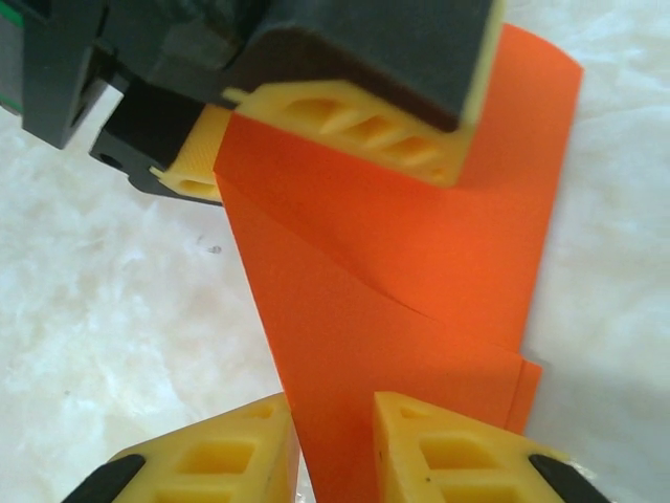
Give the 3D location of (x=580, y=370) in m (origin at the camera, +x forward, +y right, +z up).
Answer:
(0.110, 0.066, -0.031)

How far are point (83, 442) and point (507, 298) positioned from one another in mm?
155

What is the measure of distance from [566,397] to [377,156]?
85 mm

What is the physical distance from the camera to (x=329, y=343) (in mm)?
106

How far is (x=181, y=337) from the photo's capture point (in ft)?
0.500

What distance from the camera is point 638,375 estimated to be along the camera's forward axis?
0.105m

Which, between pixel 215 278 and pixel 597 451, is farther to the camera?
pixel 215 278

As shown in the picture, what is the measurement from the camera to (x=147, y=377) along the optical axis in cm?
15.0

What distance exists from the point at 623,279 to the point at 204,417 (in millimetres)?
136

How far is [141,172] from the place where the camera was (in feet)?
0.321

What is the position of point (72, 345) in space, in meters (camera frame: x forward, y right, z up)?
(0.167, -0.108, -0.037)

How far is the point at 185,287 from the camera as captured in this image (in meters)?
0.160

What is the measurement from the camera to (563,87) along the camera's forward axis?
0.457 ft

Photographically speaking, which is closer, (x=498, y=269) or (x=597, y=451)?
(x=597, y=451)

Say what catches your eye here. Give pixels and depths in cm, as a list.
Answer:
- sheet [419,263]: 12.4 cm

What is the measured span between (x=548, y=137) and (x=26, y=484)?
0.220 metres

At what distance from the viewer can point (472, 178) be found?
0.432 ft

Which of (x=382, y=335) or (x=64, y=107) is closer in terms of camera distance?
(x=64, y=107)
